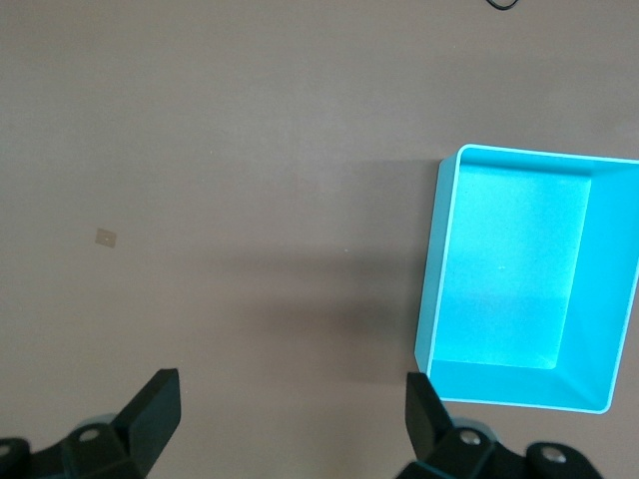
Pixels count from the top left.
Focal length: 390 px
**Question:** How far off is pixel (124, 230) from whoever took this picture? (in cm)
**Answer:** 56 cm from the camera.

**Question:** Let me know the depth of pixel (531, 158). (in cm)
**Answer:** Pixel (531, 158) sits about 46 cm away.

**Question:** How far back from the lens is pixel (75, 245)? (in cm)
**Answer:** About 57 cm.

**Question:** Depth of pixel (502, 463) from the viewer? (in cm)
**Answer:** 10 cm.

**Question:** Judging from the image, how far is pixel (531, 158) from pixel (178, 106)? (in cm)
**Answer:** Somewhere around 47 cm.

**Question:** How much distance separates the camera from pixel (178, 106)? (in cm)
**Answer:** Roughly 54 cm.

**Question:** From where this photo was taken, how far away is pixel (12, 192)? (in cm)
**Answer:** Approximately 56 cm.

